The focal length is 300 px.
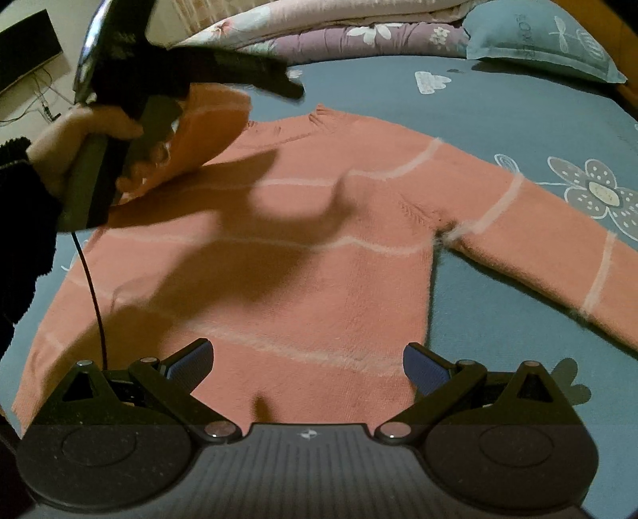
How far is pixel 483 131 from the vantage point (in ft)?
1.007

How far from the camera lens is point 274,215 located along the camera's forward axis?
0.894 ft

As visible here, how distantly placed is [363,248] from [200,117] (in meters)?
0.225

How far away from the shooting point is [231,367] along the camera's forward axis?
0.623 feet

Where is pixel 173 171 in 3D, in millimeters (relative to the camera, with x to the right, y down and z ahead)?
(-172, -129, 329)

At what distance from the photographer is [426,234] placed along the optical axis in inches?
8.21

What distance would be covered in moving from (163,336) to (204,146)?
22.6 cm

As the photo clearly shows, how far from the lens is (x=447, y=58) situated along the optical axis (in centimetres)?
52.7

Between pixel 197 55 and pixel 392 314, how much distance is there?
0.214 metres

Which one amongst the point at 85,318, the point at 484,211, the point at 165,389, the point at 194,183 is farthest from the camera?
the point at 194,183

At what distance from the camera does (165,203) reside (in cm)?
35.2

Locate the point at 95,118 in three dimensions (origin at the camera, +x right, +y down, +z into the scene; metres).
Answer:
(-0.147, -0.107, 0.143)

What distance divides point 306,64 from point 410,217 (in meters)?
0.722

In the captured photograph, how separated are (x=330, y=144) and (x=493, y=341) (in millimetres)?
279

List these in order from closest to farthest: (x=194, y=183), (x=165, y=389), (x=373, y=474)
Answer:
(x=373, y=474) → (x=165, y=389) → (x=194, y=183)

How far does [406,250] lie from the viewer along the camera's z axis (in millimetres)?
206

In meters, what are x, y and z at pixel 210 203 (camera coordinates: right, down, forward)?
(-0.114, -0.080, 0.320)

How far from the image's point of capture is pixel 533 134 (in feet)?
0.937

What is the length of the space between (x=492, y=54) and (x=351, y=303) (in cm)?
64.4

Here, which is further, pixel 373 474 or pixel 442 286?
pixel 442 286

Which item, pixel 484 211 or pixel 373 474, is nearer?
pixel 373 474

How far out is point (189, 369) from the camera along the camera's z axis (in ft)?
0.347

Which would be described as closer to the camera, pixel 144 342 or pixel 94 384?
pixel 94 384
